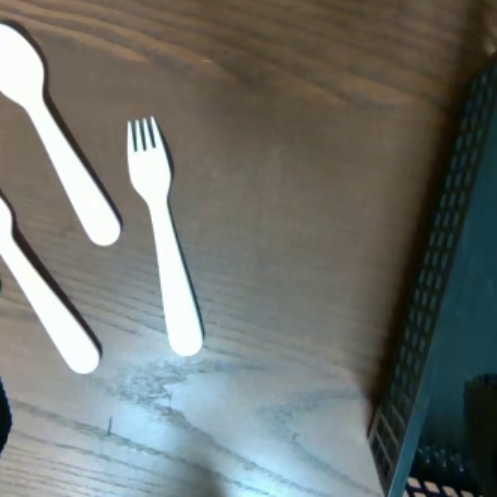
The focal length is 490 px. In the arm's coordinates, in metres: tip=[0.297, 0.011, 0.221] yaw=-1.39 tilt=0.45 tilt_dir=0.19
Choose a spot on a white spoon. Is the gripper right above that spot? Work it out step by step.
White spoon: pixel (51, 128)
Going straight down, the gripper lands at: (227, 277)
Offset right in the picture ≈ -0.118 m
Offset up in the picture ≈ 0.099 m
Picture right, in the arm's axes = (cos(yaw), sin(yaw)) = (cos(-1.39), sin(-1.39)) = (0.180, -0.984)
Picture up, in the arm's axes = (-sin(yaw), cos(yaw)) = (0.984, 0.180)
Move = offset right × picture right + offset up × picture up = -0.118 × (0.180, -0.984) + 0.099 × (0.984, 0.180) = (0.076, 0.134) m
Target = tip + move = (0.297, 0.011) + (0.076, 0.134) = (0.373, 0.145) m
Length of the move = √(0.076² + 0.134²) = 0.154 m
Lined up (within 0.02 m)? 0.154 ≥ 0.02, so no
